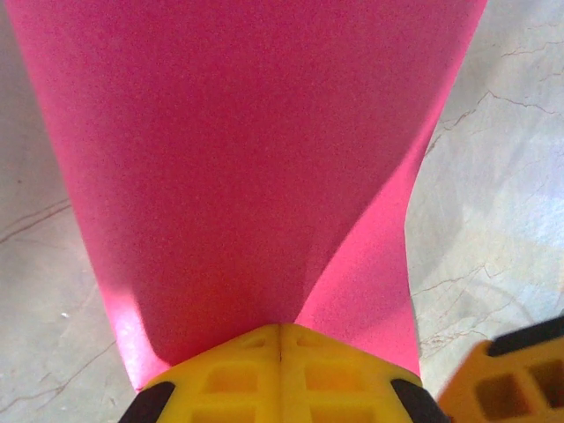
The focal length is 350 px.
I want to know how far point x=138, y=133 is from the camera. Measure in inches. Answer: 2.4 inches
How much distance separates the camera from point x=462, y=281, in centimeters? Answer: 16.5 centimeters
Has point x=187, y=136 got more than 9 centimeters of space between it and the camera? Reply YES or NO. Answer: NO
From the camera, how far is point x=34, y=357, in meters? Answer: 0.059 meters
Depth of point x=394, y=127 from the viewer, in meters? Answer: 0.109 meters
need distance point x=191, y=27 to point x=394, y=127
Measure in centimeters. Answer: 7.0 centimeters
